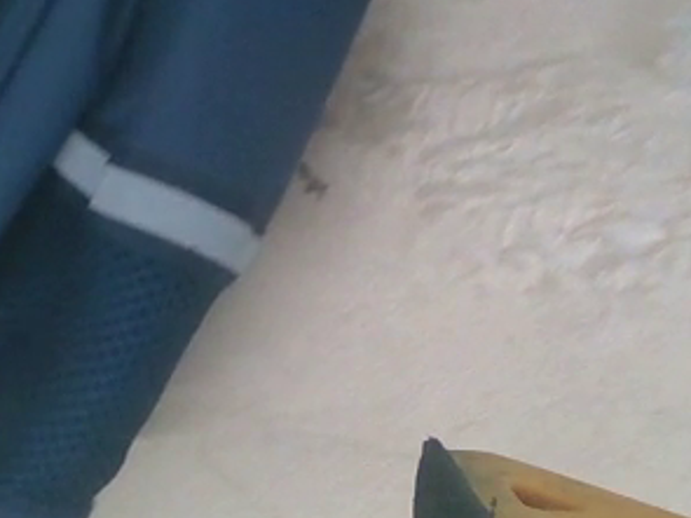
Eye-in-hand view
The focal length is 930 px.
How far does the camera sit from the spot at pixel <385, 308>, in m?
Maybe 0.249 meters.
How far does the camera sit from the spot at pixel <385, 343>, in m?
Maybe 0.248 meters.
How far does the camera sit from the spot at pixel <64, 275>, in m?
Maybe 0.203 meters.
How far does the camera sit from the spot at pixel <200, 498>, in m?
Maybe 0.252 meters.
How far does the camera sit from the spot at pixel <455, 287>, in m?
Maybe 0.247 meters.
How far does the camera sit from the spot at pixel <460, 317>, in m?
Maybe 0.246 meters.
